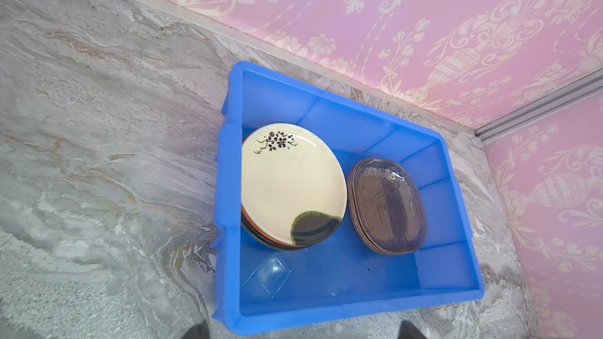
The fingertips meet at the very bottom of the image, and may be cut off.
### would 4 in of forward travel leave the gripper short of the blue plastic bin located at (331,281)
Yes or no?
yes

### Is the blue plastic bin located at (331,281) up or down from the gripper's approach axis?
down

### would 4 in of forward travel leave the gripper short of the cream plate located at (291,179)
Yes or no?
yes

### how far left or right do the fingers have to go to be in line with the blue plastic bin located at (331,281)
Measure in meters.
right by 0.040 m

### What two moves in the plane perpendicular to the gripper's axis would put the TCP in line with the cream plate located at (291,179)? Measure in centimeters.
left by 1.2 cm; down by 6.2 cm

